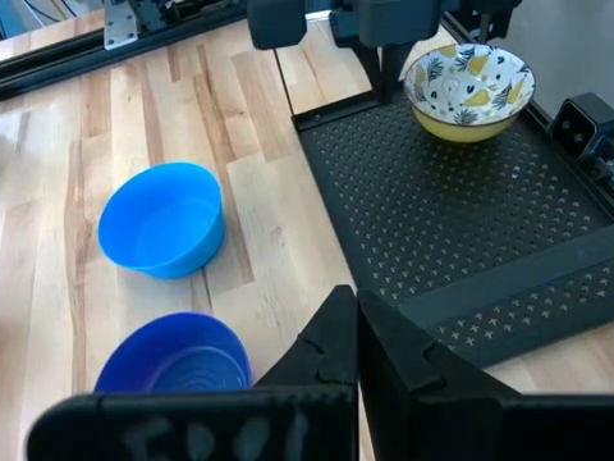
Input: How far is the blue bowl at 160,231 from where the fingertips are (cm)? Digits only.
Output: 36
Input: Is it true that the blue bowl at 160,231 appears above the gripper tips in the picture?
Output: yes
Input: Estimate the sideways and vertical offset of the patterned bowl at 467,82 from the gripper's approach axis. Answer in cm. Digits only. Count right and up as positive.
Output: (14, 6)
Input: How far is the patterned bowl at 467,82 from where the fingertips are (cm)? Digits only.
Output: 40
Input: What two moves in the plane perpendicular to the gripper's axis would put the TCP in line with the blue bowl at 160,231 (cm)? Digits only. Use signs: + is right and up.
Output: (-18, -9)
